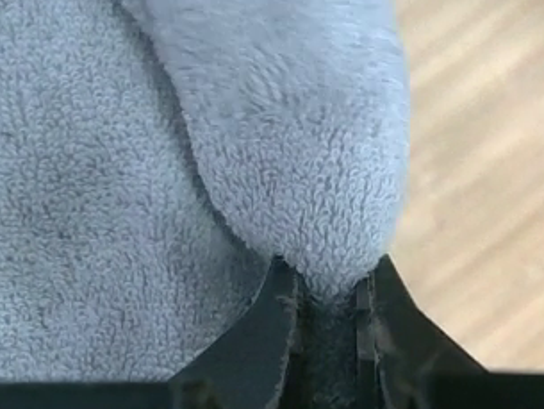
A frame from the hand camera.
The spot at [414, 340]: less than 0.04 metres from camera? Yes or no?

no

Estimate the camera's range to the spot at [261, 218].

Depth: 0.127 metres.

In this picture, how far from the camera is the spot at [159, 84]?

Around 0.142 metres.

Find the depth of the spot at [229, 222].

Maybe 0.134 metres.

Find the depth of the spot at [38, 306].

0.153 metres from the camera.

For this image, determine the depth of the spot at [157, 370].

I'd say 0.157 metres.

